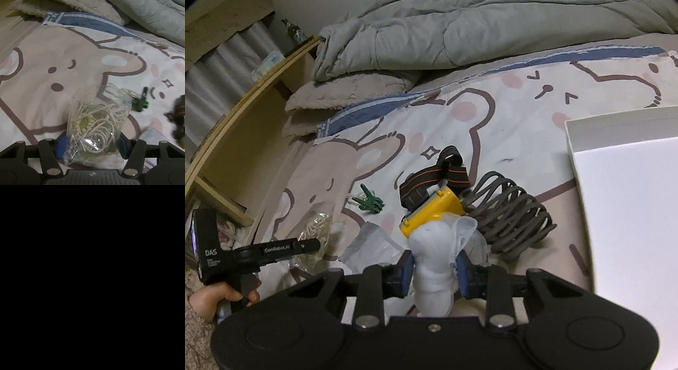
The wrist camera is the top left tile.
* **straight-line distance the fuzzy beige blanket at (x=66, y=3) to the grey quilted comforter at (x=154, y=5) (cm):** 38.1
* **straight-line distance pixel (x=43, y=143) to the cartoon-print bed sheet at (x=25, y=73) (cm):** 20.9
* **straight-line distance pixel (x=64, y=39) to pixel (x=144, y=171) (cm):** 36.9
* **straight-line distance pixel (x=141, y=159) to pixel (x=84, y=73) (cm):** 24.2
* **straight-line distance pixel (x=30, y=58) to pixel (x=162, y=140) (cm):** 33.3
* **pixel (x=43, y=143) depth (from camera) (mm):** 90
